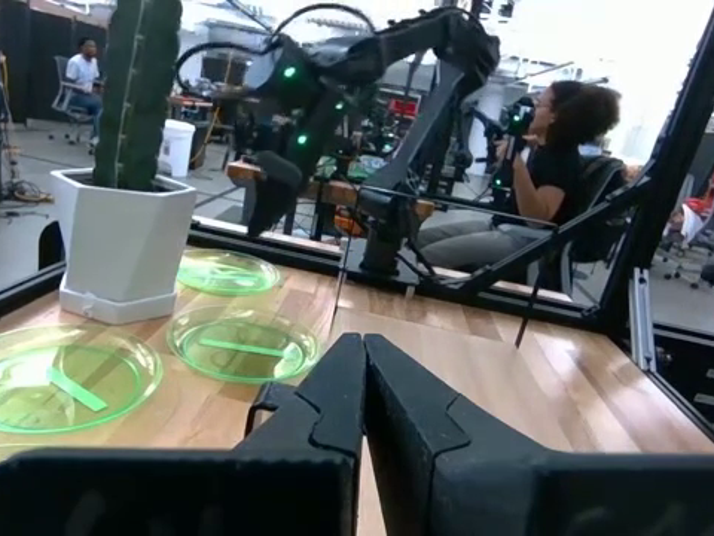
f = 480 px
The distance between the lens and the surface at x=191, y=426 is 36.6 centimetres.
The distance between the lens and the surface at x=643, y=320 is 70.3 centimetres.
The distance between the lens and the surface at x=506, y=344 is 64.9 centimetres.
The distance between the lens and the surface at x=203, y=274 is 66.2 centimetres.
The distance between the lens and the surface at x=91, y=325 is 47.4 centimetres.
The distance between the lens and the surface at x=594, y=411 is 52.0 centimetres.
